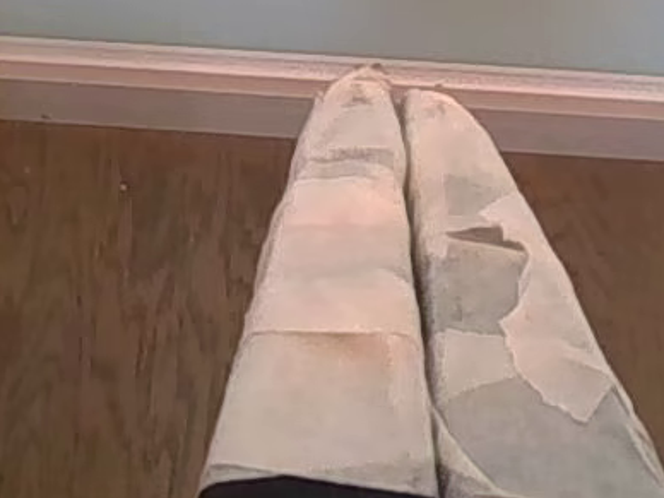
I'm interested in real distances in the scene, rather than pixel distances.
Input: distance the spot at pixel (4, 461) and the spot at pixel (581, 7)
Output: 46.4 cm
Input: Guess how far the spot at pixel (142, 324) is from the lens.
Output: 75.6 cm
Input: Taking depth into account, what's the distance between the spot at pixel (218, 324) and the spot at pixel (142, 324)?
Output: 5.2 cm
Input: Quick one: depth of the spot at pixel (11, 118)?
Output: 80.3 cm
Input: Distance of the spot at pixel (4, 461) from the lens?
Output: 71.8 cm
